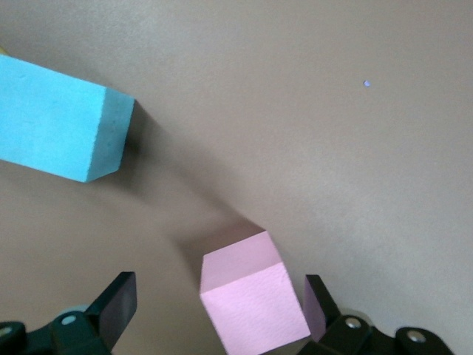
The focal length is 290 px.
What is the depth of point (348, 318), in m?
0.108
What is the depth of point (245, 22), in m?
0.218
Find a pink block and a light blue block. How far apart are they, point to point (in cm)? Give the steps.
Pink block: pixel (250, 296), depth ≈ 19.0 cm
Light blue block: pixel (60, 126), depth ≈ 16.7 cm
Difference across the image ≈ 15.7 cm
Depth difference = 19.0 - 16.7 = 2.3 cm
Straight-line distance = sqrt(difference across the image^2 + depth difference^2) = sqrt(15.7^2 + 2.3^2) = 15.9 cm
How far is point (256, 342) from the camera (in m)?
0.197
